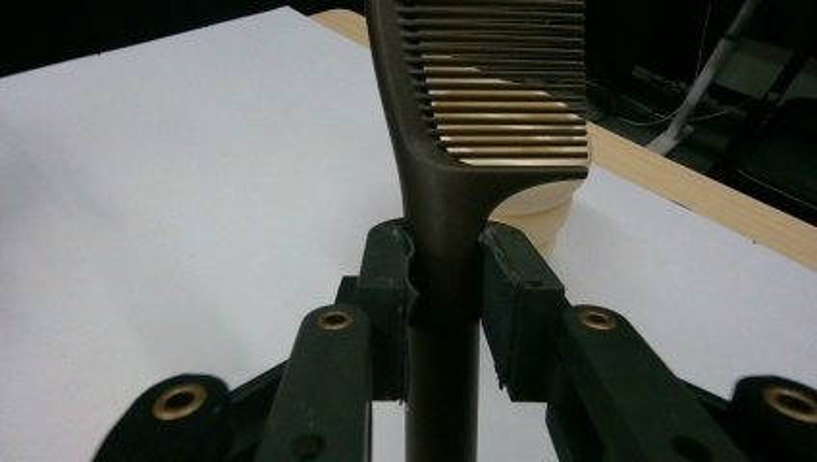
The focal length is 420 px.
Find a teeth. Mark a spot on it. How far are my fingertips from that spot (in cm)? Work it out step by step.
Where the fingertips would meet: pixel (440, 254), depth ~ 11.2 cm
Teeth: pixel (494, 54), depth ~ 8.8 cm
Ahead = object depth - fingertip depth = 8.8 - 11.2 = -2.4 cm
Right of the fingertips ~ 0.9 cm
Down from the fingertips ~ -4.4 cm
Distance = sqrt(ahead**2 + right**2 + down**2) = sqrt((-2.4)**2 + 0.9**2 + (-4.4)**2) = 5.1 cm
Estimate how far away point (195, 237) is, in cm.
29.0
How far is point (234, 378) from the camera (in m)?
0.225
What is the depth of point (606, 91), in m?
1.650
